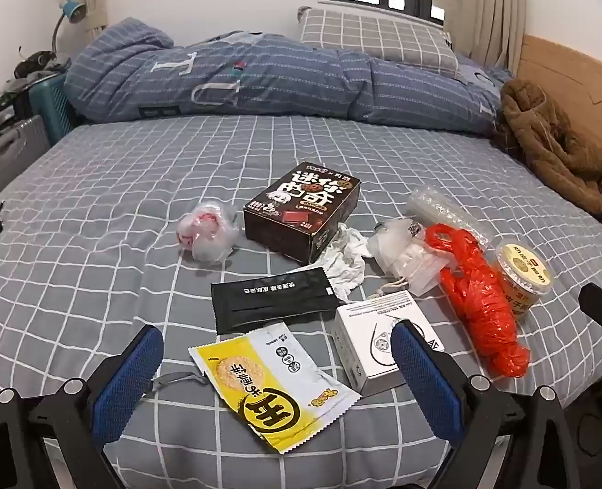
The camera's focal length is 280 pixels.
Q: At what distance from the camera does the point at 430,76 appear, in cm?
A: 76.1 cm
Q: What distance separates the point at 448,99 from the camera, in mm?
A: 769 mm
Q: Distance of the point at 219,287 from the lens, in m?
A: 0.272 m
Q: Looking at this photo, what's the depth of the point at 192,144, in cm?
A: 59.4 cm
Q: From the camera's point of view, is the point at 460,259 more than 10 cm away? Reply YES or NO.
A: YES
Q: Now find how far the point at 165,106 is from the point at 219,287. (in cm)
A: 76.2 cm
